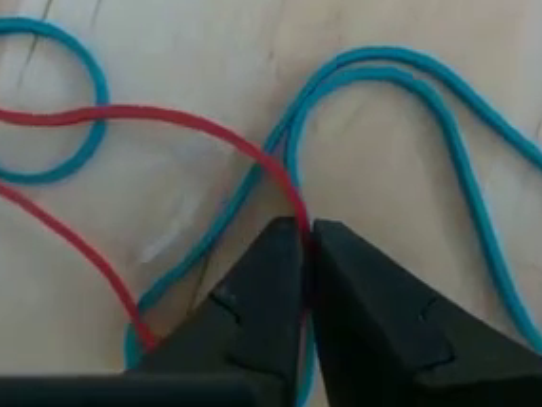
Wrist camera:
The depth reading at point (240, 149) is 10.9 centimetres.
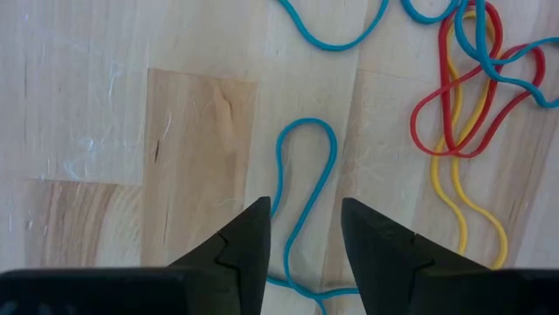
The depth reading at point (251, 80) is 11.9 centimetres.
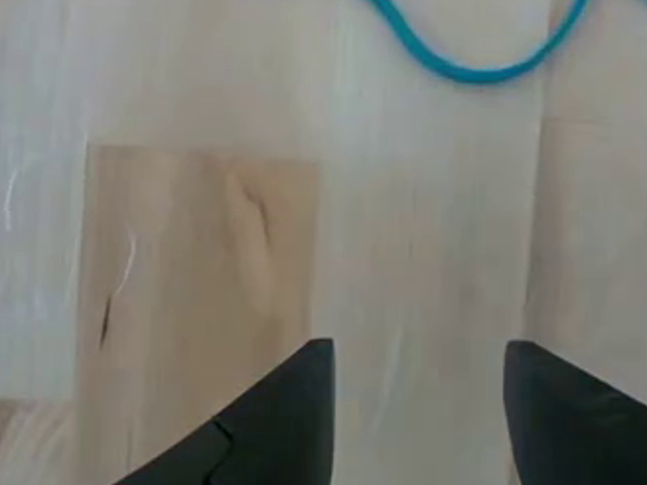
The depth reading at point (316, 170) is 12.4 centimetres.
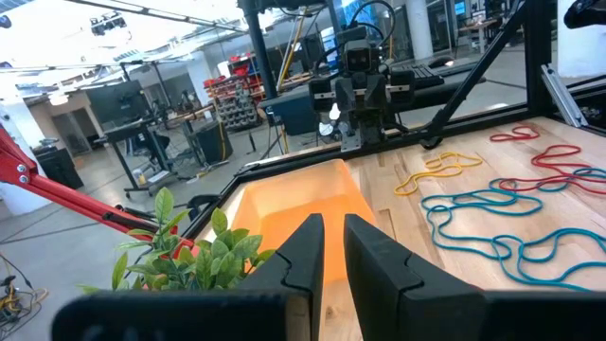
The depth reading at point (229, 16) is 382.5 centimetres.
